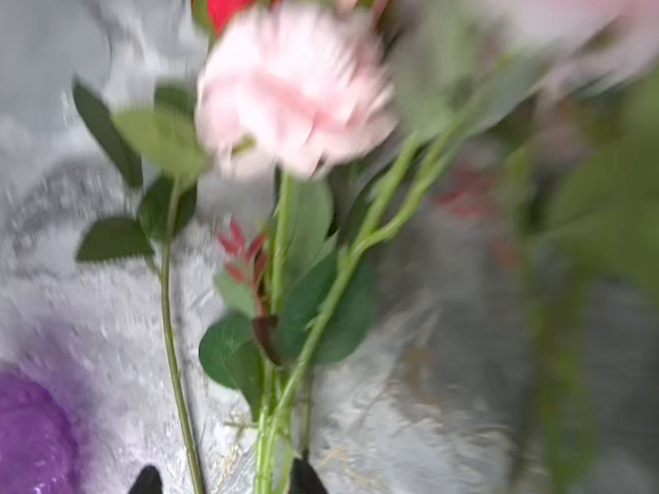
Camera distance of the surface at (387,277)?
20.3 cm
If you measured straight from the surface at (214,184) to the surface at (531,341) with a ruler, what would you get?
16.2 cm
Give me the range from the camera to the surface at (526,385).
18.8 cm
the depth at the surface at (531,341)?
19.1 cm
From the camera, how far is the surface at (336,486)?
18.5 cm
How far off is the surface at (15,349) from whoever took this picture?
21.4 cm
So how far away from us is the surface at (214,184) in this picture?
22.3 cm
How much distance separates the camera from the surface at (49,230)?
22.9 cm
